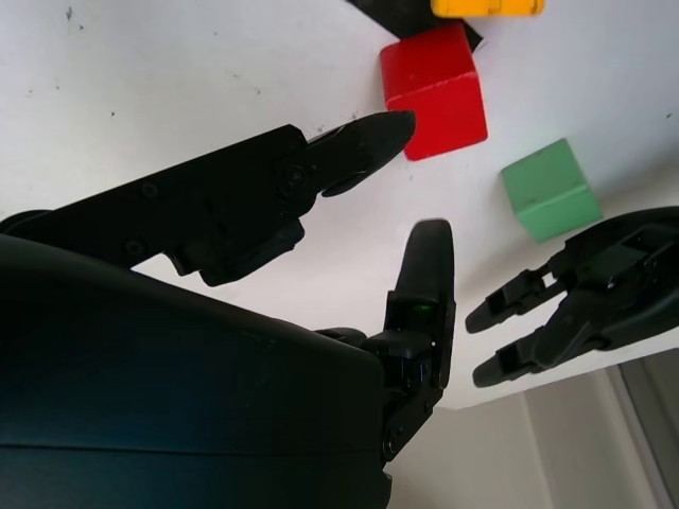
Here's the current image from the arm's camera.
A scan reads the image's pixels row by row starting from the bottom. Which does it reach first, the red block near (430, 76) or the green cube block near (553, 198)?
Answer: the green cube block
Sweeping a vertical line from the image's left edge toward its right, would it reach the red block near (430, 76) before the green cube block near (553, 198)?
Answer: yes
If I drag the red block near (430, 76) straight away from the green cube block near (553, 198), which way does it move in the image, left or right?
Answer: left
